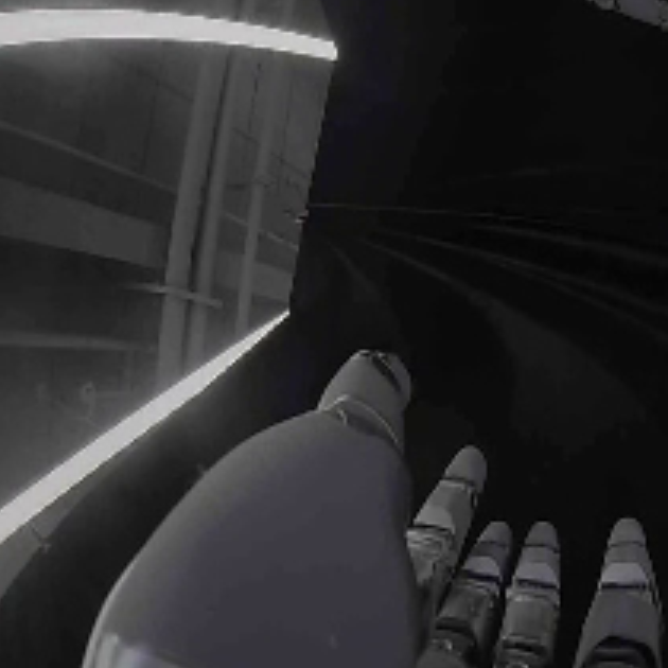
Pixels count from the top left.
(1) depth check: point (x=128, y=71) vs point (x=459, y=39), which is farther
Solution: Point (x=128, y=71)
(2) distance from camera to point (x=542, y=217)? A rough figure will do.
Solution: ~1.1 m
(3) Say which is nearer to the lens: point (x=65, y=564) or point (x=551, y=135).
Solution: Point (x=65, y=564)
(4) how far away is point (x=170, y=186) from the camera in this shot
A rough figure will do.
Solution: ~2.4 m
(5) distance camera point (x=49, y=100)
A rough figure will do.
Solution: ~1.8 m
